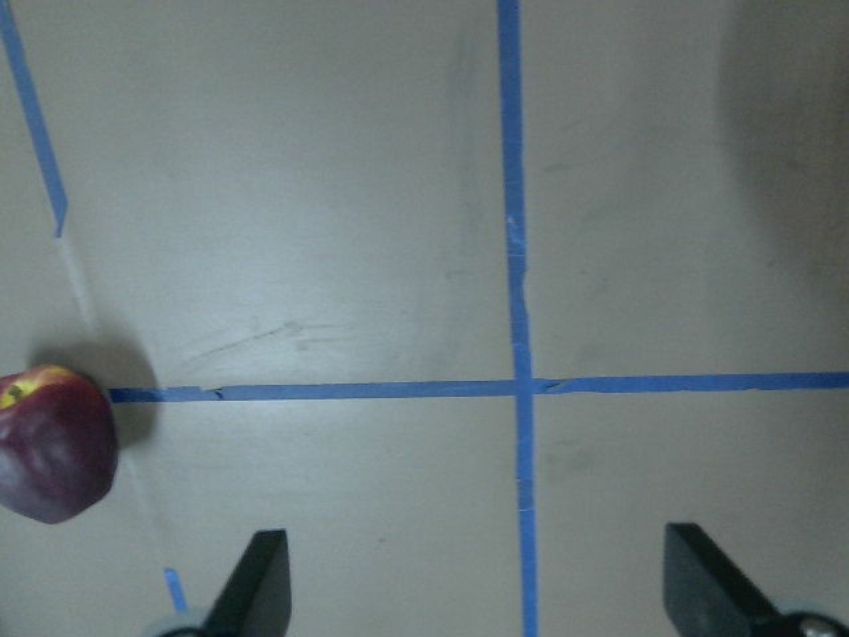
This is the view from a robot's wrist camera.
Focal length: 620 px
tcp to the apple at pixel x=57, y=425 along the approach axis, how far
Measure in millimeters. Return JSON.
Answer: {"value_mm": 162}
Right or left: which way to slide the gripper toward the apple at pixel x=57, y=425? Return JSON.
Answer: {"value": "left"}
